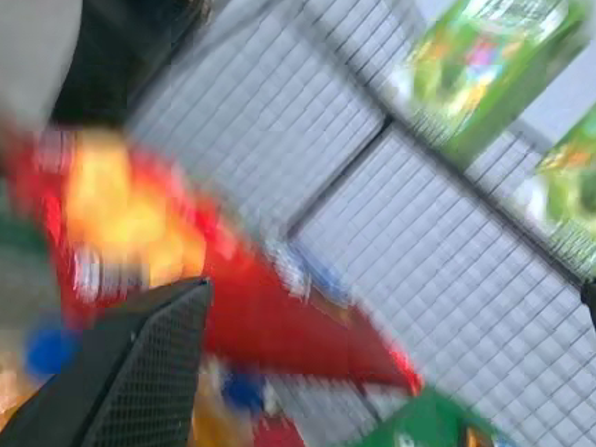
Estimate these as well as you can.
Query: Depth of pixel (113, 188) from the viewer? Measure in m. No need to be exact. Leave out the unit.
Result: 0.24
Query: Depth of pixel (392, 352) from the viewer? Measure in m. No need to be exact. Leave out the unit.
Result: 0.30
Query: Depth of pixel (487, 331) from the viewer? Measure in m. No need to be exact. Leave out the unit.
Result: 0.70
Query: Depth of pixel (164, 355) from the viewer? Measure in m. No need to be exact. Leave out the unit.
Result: 0.08
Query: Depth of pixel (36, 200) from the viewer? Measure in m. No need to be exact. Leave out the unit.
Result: 0.22
